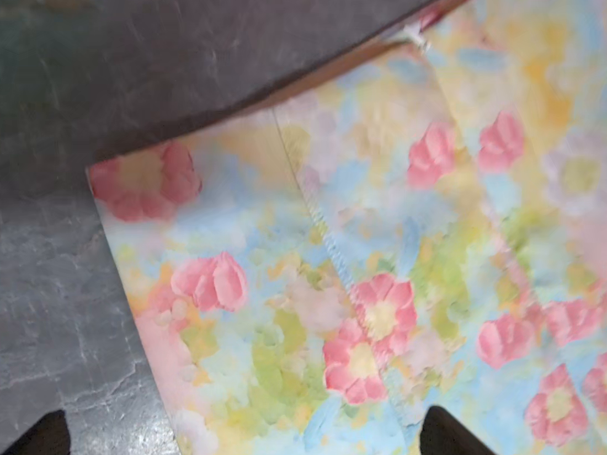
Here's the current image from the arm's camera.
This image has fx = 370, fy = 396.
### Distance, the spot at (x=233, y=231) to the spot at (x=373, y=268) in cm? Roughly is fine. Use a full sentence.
The 3D distance between the spot at (x=233, y=231) and the spot at (x=373, y=268) comes to 8 cm.

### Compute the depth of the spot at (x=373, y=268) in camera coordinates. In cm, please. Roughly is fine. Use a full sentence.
Measured from the camera, the spot at (x=373, y=268) is 21 cm away.

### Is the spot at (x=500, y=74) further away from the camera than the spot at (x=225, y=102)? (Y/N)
Y.

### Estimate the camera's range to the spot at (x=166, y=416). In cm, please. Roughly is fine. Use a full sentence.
In this image, the depth of the spot at (x=166, y=416) is roughly 19 cm.

